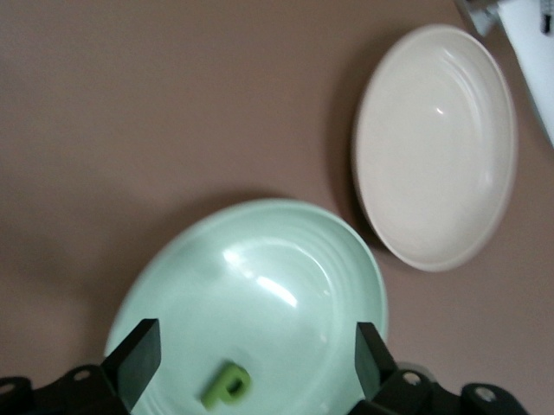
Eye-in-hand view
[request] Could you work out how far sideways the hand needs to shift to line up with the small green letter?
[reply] 0.9 in to the left
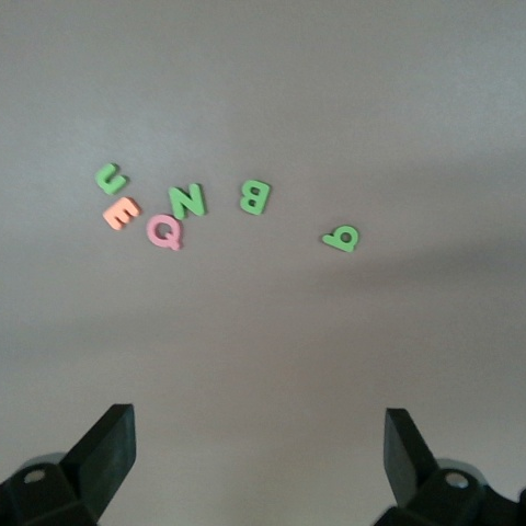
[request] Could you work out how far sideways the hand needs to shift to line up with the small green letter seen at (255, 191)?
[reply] 0.8 in to the left
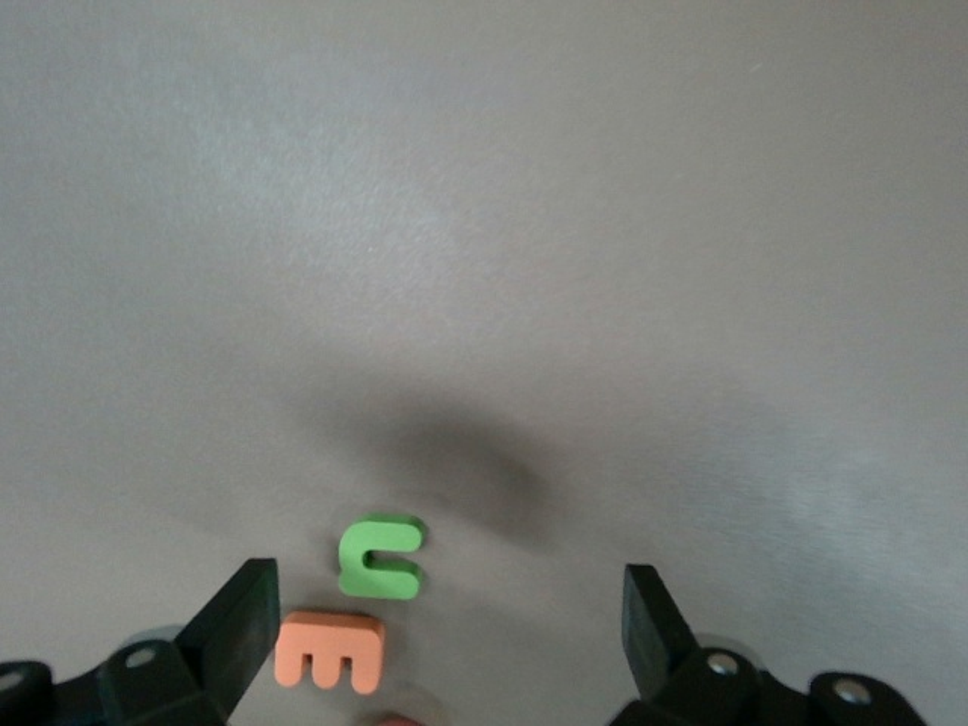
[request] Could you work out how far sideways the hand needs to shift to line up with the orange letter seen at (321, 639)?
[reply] 1.6 in to the left
